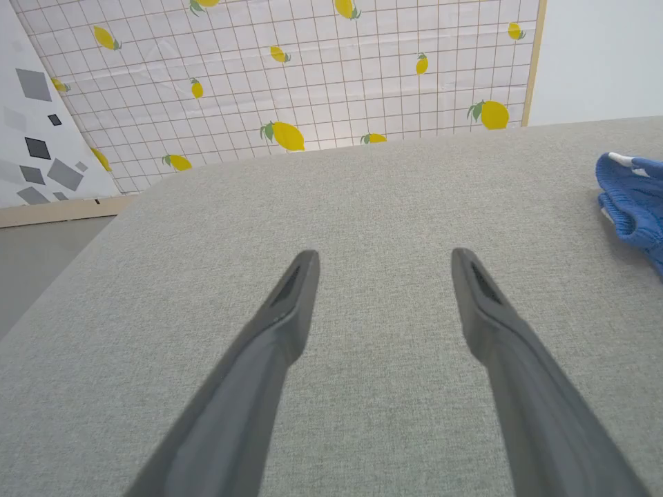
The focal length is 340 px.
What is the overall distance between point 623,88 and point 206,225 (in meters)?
1.33

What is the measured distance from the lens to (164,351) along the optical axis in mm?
246

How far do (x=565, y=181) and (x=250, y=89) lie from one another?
2.696ft

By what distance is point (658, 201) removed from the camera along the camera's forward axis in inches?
8.19

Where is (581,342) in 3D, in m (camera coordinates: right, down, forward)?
(0.150, 0.057, 0.186)

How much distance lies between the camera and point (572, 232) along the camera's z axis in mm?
247

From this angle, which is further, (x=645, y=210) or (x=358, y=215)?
(x=358, y=215)

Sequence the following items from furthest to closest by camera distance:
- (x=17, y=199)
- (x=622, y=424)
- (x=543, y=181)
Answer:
(x=17, y=199) → (x=543, y=181) → (x=622, y=424)

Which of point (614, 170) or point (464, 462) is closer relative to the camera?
point (464, 462)

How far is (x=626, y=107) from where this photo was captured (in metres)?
0.99

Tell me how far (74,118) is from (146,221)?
832mm

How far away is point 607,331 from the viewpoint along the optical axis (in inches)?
7.35

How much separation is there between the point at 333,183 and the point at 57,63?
0.95 metres

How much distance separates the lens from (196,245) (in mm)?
334

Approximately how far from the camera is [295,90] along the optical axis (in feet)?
2.92

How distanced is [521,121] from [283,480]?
3.339 ft

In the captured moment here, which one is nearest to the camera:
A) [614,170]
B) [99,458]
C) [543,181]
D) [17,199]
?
[99,458]

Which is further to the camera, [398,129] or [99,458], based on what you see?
[398,129]

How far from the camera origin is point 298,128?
3.124ft

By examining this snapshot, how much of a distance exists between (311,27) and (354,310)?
801mm

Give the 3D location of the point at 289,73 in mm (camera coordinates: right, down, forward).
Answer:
(-106, -452, 863)

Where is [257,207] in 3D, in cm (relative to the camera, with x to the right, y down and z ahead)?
(-7.6, -4.4, 36.5)

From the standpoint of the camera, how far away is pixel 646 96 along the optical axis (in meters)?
0.96
